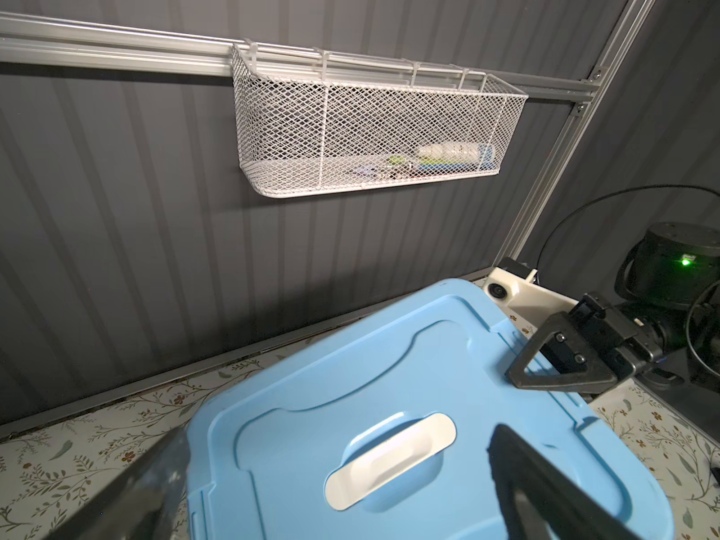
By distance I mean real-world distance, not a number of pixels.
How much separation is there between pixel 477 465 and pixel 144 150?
0.451 meters

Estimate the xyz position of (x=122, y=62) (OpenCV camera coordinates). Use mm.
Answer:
(-230, -188, 275)

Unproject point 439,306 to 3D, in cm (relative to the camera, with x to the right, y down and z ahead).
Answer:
(8.2, 3.6, 32.7)

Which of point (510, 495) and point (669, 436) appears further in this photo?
point (669, 436)

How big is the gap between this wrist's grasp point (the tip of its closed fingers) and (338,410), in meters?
0.192

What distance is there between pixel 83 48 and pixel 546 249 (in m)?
0.992

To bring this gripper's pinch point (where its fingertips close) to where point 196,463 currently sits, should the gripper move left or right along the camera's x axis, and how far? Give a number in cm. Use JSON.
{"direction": "left", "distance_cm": 12.9}

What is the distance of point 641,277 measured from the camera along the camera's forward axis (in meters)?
0.301

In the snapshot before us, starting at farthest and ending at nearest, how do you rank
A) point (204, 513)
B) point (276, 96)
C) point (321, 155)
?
1. point (321, 155)
2. point (276, 96)
3. point (204, 513)

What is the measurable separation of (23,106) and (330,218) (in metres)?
0.392

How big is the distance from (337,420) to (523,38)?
2.113ft

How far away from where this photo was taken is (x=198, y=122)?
353mm

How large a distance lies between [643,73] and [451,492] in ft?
2.736

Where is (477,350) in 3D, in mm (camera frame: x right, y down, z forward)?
(109, 71, 295)

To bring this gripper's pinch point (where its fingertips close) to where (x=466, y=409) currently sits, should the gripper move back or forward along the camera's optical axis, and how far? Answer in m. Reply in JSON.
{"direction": "forward", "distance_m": 0.172}

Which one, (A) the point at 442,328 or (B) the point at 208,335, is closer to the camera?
(A) the point at 442,328

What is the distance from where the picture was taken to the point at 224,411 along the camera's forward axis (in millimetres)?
272

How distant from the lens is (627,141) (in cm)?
69.1

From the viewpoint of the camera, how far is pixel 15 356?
1.263 feet

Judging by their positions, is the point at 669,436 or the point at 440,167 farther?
the point at 669,436

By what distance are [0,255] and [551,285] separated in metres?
1.099

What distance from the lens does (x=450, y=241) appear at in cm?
78.8

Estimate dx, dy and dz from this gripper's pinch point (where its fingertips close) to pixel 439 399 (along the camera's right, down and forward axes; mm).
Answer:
(77, 55, 179)

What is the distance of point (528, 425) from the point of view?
259 mm

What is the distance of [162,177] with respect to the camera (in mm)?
365

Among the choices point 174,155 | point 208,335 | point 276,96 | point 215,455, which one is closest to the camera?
point 215,455

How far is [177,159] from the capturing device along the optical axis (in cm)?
36.3
